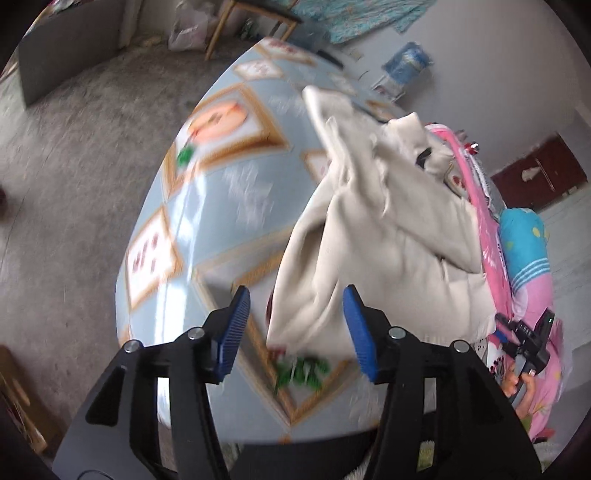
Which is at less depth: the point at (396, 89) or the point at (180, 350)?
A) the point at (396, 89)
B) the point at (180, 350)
B) the point at (180, 350)
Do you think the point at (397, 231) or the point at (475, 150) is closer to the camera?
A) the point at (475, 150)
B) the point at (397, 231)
B) the point at (397, 231)
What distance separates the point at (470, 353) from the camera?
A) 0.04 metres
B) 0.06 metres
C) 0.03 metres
B) 0.06 metres
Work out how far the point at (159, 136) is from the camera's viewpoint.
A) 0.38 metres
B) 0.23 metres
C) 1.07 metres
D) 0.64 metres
D) 0.64 metres
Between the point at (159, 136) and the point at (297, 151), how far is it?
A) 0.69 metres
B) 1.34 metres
A) 0.69 metres
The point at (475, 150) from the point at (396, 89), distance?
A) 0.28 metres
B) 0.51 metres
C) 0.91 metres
C) 0.91 metres
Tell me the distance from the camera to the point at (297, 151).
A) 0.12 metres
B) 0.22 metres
B) 0.22 metres
